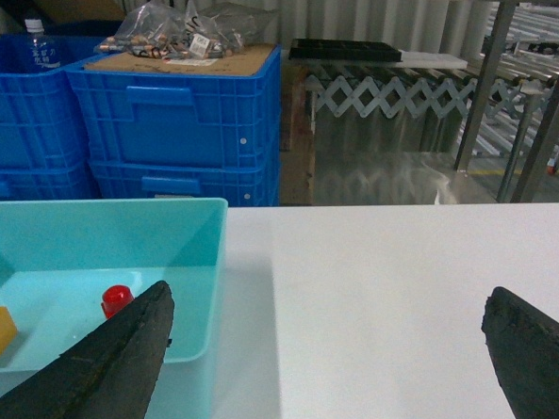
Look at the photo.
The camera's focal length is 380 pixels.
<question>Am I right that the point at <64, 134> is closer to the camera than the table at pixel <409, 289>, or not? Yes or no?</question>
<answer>no</answer>
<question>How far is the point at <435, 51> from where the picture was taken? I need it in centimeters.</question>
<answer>About 207.5cm.</answer>
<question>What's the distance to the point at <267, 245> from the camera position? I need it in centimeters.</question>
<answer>Roughly 55.3cm from the viewpoint.</answer>
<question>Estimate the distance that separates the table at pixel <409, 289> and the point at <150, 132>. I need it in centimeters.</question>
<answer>It comes to 48.4cm.</answer>
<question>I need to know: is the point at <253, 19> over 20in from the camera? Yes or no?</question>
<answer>yes</answer>
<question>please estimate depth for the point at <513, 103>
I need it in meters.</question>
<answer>Looks like 1.582m.</answer>
